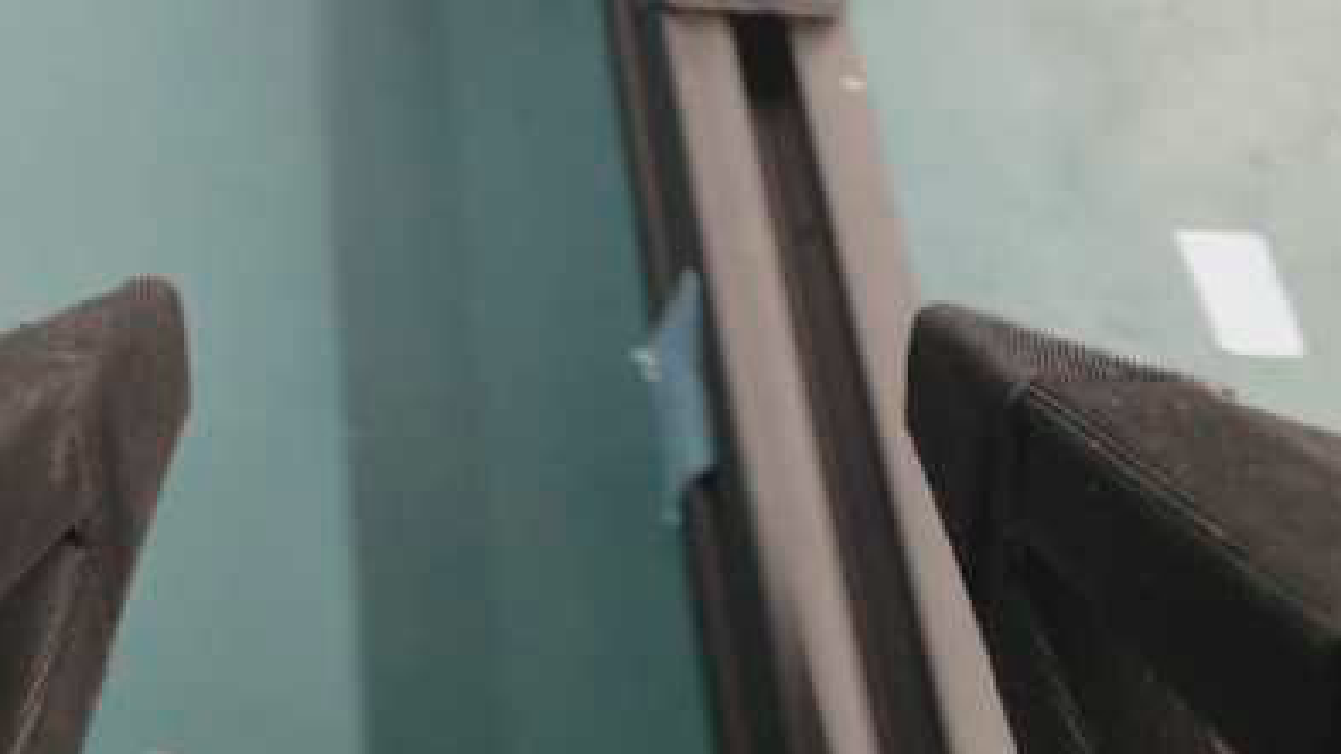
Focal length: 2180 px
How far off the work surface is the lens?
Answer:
about 18.0 cm
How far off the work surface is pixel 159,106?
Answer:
about 0.0 cm
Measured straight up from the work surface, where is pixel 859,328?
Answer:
about 3.6 cm
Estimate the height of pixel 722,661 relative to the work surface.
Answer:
about 2.3 cm
